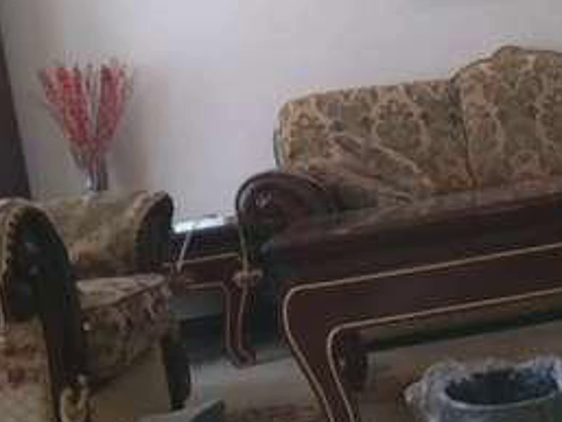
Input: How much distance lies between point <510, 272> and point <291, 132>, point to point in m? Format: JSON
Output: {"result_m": 1.89}
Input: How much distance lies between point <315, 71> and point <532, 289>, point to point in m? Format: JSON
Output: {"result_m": 2.24}
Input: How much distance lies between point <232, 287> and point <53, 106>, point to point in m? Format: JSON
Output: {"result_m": 1.23}
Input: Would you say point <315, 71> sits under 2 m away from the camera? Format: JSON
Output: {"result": false}
